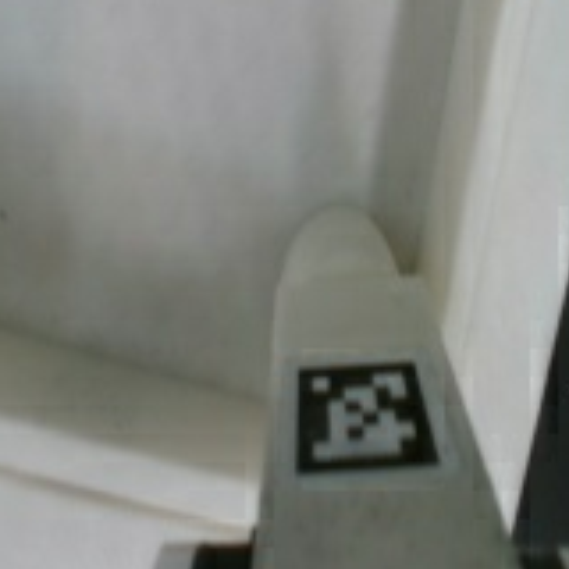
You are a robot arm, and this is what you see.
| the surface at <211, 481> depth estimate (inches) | 5 |
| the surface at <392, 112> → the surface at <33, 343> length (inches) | 4 |
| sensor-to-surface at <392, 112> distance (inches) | 6 |
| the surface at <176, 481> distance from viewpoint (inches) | 5 |
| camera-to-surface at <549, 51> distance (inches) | 5 |
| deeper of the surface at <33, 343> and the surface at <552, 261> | surface at <33, 343> |
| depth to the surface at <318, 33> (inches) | 6 |
